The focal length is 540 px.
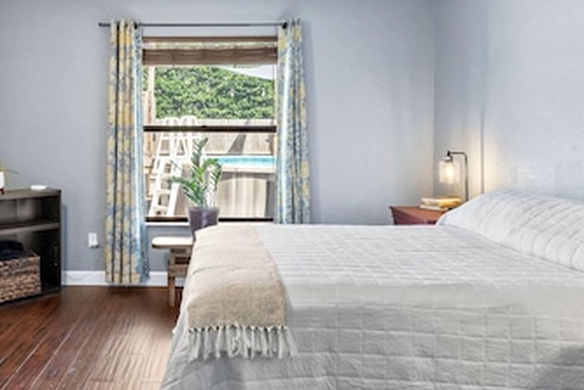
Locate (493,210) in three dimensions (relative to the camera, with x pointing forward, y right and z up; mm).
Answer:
(2895, 955, -57)

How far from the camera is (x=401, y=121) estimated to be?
4.63 meters

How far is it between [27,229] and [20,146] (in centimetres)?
84

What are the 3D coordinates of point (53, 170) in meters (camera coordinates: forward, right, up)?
(4.20, -1.99, 0.19)

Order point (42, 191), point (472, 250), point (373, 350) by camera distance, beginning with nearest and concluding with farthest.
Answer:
point (373, 350)
point (472, 250)
point (42, 191)

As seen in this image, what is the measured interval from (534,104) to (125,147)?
2.83m

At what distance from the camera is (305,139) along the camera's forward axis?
442cm

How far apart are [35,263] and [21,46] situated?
1.80 m

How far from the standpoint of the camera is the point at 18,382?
250 cm

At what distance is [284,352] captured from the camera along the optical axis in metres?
1.73

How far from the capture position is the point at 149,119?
178 inches

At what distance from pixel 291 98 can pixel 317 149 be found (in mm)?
482

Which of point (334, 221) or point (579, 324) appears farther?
point (334, 221)

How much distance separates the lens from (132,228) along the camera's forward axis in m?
4.25

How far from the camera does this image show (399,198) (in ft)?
15.4

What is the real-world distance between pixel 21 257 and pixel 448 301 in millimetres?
3064

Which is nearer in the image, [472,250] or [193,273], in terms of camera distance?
[193,273]

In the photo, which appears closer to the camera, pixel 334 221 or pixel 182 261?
pixel 182 261

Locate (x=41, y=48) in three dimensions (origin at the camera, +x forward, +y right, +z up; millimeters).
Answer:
(4076, -2085, 1215)

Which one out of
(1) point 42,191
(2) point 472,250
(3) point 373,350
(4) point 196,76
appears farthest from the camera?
(4) point 196,76

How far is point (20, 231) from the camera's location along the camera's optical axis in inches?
149

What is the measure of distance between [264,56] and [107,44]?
133 cm

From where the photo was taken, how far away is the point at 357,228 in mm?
3056
